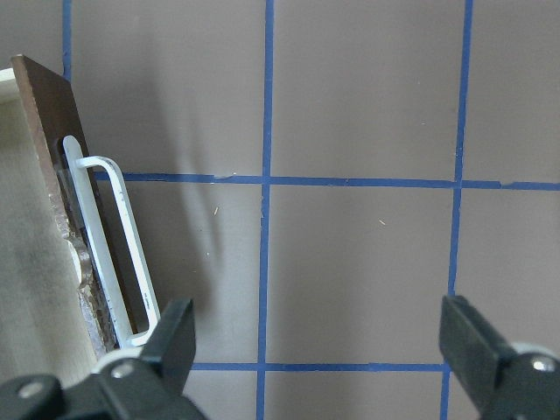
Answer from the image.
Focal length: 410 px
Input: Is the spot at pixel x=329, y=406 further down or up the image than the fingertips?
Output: down
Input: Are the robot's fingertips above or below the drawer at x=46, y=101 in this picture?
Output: below
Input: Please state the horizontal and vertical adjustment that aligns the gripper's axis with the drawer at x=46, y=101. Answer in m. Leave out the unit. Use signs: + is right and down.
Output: [-0.207, -0.087]
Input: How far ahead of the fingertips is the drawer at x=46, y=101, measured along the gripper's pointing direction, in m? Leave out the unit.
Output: 0.184
